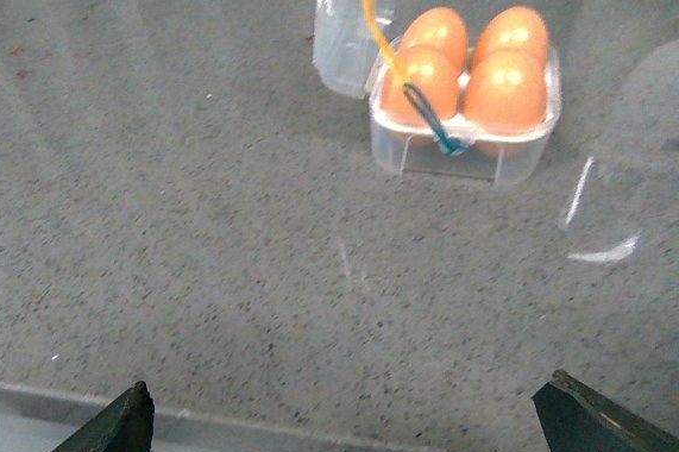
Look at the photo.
Q1. how much further does the gripper need to advance to be level with the egg at column 439, row 29
A1. 22.5cm

Q2. How much do the fingers need to go left or right to get in line with the egg at column 439, row 29?
A2. Right: 7.1cm

Q3. Homework: in the wrist camera image, how far above or below the gripper axis is the egg at column 439, row 29?
A3. Up: 6.5cm

